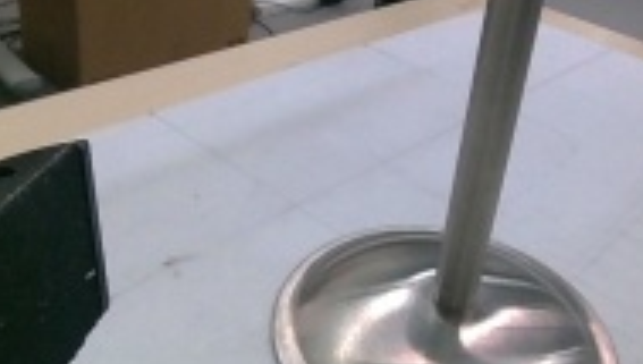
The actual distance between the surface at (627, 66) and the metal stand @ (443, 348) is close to 16.5 in.
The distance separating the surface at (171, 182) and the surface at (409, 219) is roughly 5.1 in.
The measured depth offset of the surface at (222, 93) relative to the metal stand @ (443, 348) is 7.8 in.
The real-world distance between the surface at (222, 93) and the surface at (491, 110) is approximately 10.9 in.
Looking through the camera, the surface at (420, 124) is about 19.3 in away.
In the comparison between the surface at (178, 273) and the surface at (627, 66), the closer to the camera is the surface at (178, 273).
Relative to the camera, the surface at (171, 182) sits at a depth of 16.0 in.
